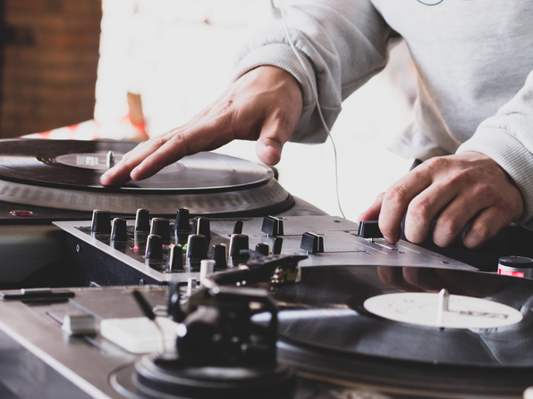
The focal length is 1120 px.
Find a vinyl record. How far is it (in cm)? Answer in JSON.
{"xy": [96, 162], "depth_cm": 112.5}
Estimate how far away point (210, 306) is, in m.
0.617
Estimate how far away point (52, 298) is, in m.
0.709
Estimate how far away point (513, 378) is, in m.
0.637
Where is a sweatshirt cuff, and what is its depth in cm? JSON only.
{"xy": [291, 66], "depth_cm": 108.4}
